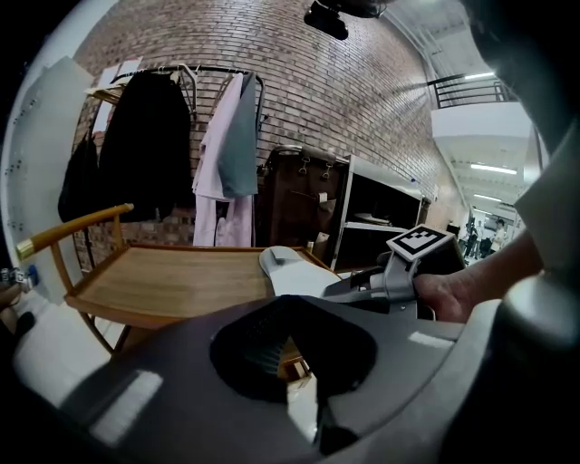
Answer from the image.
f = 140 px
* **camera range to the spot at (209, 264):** 13.3 in
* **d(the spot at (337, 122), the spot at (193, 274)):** 52.5 in
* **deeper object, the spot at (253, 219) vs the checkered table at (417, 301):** checkered table not found
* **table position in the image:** (172, 281)
